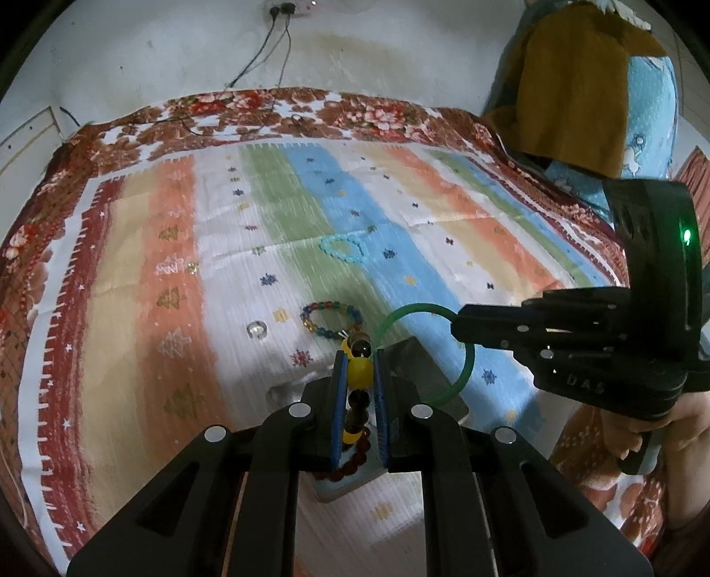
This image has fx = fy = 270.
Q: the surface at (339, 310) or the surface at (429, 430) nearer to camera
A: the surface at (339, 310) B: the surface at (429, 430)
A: B
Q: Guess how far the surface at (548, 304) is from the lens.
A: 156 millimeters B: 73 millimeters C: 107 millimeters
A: A
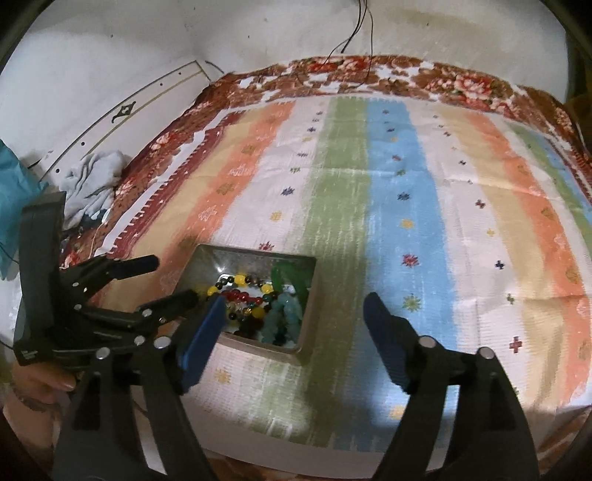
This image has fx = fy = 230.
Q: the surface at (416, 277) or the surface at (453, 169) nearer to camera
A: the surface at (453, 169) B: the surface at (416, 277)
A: B
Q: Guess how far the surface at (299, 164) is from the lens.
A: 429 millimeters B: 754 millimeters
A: A
